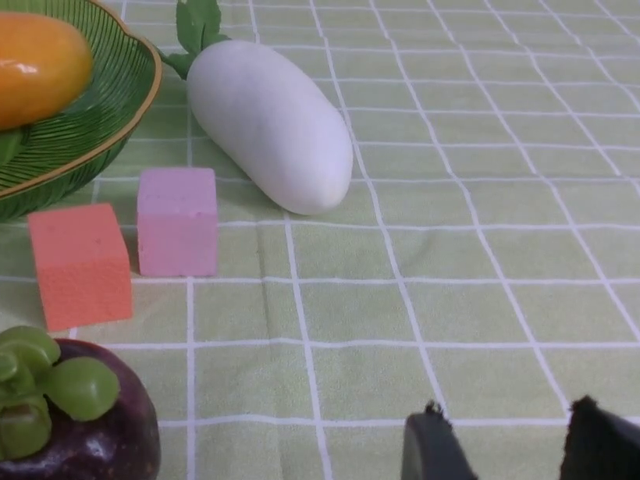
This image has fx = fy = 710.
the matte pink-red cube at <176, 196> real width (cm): 3.3
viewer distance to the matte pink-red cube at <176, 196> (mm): 299
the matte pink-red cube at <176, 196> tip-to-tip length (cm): 4.7
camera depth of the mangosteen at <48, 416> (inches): 7.5
